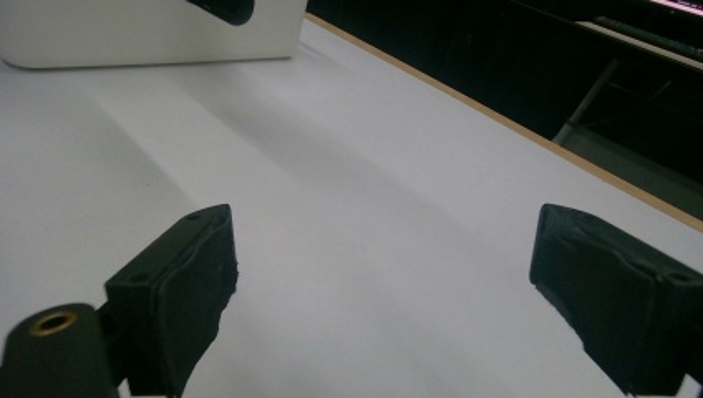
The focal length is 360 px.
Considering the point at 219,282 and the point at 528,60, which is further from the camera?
the point at 528,60

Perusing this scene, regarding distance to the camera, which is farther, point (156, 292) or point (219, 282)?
point (219, 282)

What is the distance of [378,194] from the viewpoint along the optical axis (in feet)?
0.859

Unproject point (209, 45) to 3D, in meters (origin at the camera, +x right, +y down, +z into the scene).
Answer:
(-0.135, -0.147, 0.344)

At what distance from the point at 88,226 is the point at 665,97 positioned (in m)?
2.035

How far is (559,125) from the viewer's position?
1694 mm

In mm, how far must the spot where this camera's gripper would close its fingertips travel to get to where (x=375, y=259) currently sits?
102

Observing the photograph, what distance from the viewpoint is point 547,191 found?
0.334m

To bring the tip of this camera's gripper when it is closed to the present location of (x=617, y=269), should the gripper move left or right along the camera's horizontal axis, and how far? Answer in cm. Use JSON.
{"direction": "right", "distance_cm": 4.3}

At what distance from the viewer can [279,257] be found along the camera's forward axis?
19.4 centimetres

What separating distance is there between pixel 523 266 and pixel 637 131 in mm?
1867

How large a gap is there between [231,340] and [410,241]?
123mm

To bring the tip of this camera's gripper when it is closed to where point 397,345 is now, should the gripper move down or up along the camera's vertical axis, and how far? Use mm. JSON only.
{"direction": "down", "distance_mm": 63}

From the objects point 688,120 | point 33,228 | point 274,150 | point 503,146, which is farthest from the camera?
point 688,120

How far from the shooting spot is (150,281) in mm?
62

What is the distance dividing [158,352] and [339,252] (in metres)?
0.147

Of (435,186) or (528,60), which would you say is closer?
(435,186)

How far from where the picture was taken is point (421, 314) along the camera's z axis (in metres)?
0.188

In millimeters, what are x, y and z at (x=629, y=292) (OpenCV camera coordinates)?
(52, 18, 67)

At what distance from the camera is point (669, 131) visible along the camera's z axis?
156.7cm

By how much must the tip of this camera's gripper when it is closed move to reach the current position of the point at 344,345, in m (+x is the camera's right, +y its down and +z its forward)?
(-0.012, 0.060, 0.051)

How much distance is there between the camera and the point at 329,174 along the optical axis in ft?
0.867

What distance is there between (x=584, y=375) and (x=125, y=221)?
0.819 feet

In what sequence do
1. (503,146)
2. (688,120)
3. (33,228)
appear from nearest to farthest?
(33,228) < (503,146) < (688,120)

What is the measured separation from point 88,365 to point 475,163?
13.18 inches

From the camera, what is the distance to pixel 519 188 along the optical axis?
325 mm

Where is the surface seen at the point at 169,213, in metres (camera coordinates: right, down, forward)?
(-0.100, 0.008, 0.198)
